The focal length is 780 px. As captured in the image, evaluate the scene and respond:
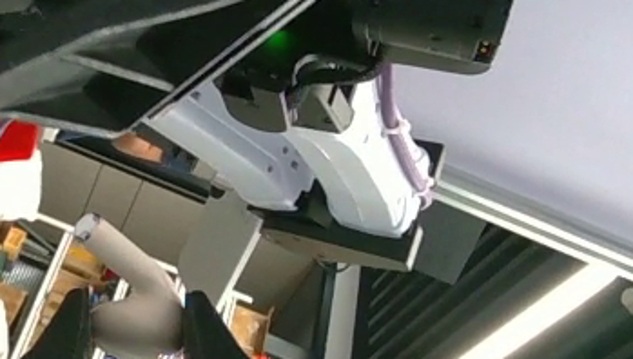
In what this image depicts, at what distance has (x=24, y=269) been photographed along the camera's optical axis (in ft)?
13.871

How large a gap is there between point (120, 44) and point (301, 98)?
0.167 meters

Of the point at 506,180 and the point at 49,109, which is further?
the point at 506,180

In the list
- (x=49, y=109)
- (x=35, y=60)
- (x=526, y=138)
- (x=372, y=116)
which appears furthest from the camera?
(x=526, y=138)

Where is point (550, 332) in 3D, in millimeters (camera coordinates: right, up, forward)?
(959, -652, 3548)

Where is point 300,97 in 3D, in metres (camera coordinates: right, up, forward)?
(-0.009, 0.037, 0.360)

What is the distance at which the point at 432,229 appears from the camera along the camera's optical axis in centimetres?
109.7

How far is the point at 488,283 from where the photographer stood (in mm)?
4001

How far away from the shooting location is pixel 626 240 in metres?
1.020

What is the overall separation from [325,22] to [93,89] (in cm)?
15.0

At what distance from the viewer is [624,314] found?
10.439 ft

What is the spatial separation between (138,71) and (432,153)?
1.302 feet

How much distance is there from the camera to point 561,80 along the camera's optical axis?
849 mm

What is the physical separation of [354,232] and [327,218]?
0.84 inches

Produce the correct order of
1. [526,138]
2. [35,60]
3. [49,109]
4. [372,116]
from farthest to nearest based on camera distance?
[526,138]
[372,116]
[49,109]
[35,60]

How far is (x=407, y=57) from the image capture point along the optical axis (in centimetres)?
33.9

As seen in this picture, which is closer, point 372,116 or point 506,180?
point 372,116

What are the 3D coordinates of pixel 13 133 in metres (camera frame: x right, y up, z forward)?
(-0.380, 0.059, 0.931)

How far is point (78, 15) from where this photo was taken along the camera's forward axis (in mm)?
174

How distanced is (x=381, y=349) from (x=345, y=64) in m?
4.816

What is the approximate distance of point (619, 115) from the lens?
0.873 m

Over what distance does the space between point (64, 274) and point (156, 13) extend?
4.345m
